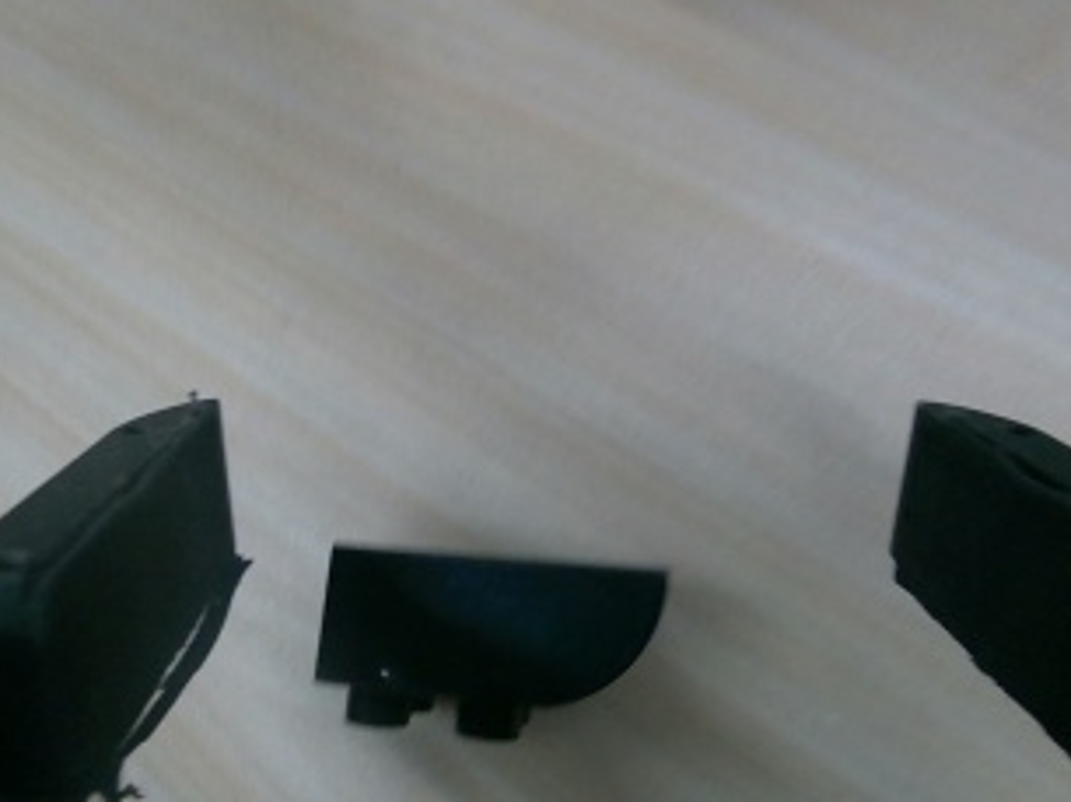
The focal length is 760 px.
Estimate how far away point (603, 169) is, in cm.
15.8
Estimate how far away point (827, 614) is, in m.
0.128
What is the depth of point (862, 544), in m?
0.130
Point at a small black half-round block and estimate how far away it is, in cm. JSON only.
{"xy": [491, 639], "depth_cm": 10.3}
